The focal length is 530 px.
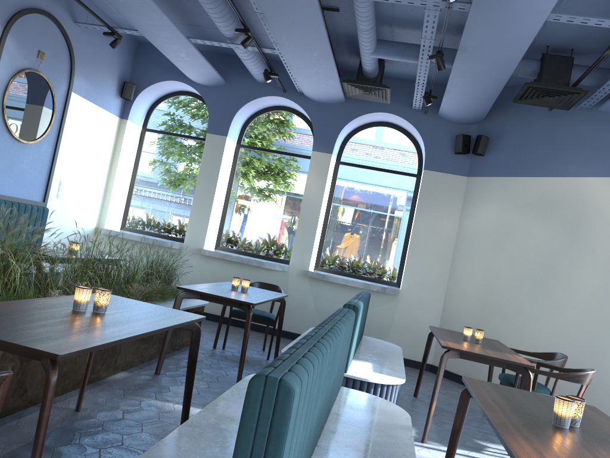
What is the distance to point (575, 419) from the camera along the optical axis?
2264mm

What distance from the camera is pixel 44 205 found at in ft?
22.0

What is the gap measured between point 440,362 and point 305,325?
349 centimetres

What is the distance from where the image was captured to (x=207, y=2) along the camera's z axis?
5.38m

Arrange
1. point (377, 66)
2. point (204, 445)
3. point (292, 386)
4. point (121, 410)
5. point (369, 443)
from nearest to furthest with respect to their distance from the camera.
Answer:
point (292, 386)
point (204, 445)
point (369, 443)
point (121, 410)
point (377, 66)

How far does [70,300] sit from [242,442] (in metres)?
1.92

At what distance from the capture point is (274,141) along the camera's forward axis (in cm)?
819

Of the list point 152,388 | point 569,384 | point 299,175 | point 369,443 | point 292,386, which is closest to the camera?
point 292,386

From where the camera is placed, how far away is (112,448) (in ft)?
9.47

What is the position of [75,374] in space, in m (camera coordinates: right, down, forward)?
(-1.57, 0.99, 3.61)

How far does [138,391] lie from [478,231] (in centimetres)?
474

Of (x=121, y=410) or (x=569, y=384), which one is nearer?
(x=121, y=410)

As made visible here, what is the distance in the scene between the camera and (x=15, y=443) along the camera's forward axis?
2716 millimetres

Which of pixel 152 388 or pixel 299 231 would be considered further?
pixel 299 231

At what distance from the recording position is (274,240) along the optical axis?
8079 mm

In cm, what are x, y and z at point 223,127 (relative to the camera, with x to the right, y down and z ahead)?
(-120, -149, 782)

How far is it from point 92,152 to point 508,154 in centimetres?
568

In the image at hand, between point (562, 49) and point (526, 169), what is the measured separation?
57.4 inches

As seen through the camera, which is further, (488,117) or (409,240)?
(409,240)

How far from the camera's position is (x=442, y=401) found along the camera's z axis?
5526 millimetres

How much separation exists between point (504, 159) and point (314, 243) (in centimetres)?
276

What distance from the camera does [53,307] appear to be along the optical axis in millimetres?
2573

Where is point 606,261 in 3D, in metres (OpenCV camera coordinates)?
(3.17, 0.34, 5.54)
